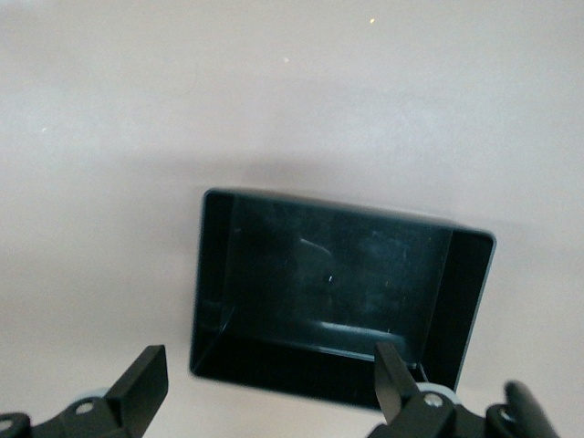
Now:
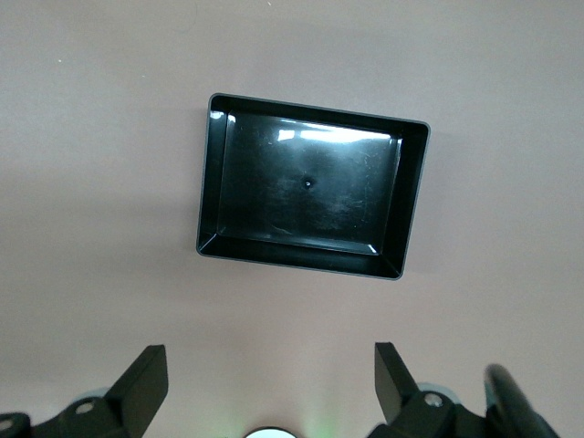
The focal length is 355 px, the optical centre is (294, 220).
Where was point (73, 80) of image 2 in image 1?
[58, 152]
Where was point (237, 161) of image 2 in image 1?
[245, 249]
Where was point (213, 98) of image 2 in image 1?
[208, 194]
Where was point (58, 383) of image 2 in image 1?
out of view
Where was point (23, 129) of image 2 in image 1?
[6, 205]
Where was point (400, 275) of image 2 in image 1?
hidden
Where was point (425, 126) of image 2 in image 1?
[489, 237]
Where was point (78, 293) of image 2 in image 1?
[68, 383]
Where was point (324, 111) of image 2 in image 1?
[350, 210]
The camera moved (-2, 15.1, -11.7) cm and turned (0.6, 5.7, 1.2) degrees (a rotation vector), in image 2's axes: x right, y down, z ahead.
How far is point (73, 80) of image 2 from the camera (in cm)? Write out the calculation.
In image 1: (58, 152)
Lens distortion: small
Corrected for the turn = (58, 152) rotated by (-0.6, -5.7, -1.2) degrees = (2, 157)
Shift in y = 157 − 80 = 77 px
Pixels from centre = 157 − 220 = -63 px
Depth = (focal length × move down − pixels from centre × move ahead) / shift = (355 × 15.1 − (-63) × (-11.7)) / 77 = (5360.5 − 737.1) / 77 = 4623.4 / 77 = 60.0 cm
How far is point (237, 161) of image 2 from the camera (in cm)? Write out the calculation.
In image 1: (245, 249)
Lens distortion: small
Corrected for the turn = (245, 249) rotated by (-0.6, -5.7, -1.2) degrees = (209, 255)
Shift in y = 255 − 161 = 94 px
Pixels from centre = 255 − 220 = 35 px
Depth = (focal length × move down − pixels from centre × move ahead) / shift = (355 × 15.1 − 35 × (-11.7)) / 94 = (5360.5 − (-409.5)) / 94 = 5770 / 94 = 61.4 cm
